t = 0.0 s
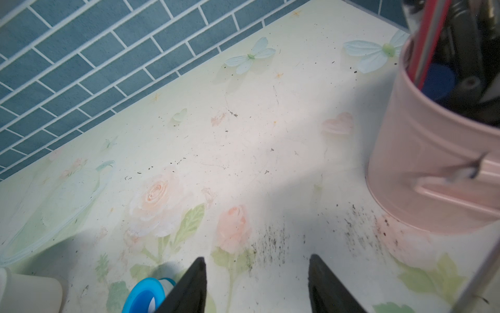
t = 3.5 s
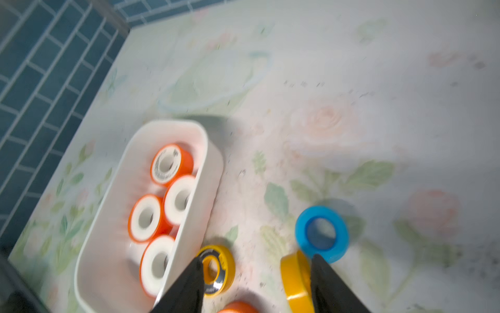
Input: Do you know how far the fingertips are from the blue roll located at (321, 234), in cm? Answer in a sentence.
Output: Measured at the fingertips, my distance to the blue roll located at (321, 234) is 14.5 cm.
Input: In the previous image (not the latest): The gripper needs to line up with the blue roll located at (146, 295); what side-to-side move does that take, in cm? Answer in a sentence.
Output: Laterally, the blue roll located at (146, 295) lies away from the gripper tips by 11.4 cm left.
